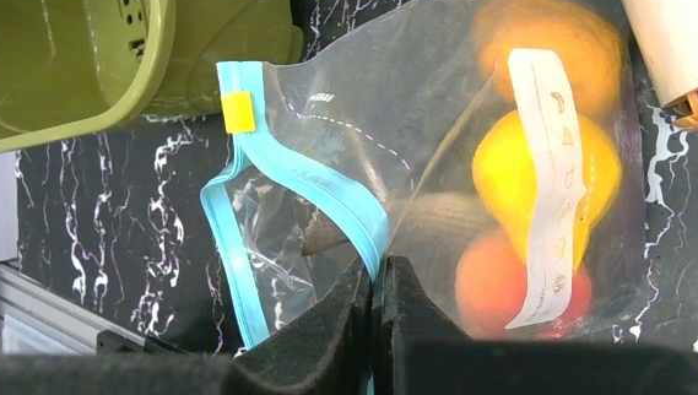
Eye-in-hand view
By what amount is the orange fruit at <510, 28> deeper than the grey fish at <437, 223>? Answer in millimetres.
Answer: 53 mm
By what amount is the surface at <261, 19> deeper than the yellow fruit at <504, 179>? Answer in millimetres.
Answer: 193 mm
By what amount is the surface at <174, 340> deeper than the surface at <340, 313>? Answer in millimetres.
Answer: 495 mm
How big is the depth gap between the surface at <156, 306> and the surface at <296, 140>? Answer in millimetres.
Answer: 418 mm
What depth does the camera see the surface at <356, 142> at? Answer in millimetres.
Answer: 184 mm
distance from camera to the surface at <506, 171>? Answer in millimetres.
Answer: 199 mm
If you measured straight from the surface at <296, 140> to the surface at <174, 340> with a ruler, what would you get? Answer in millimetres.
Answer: 478 mm
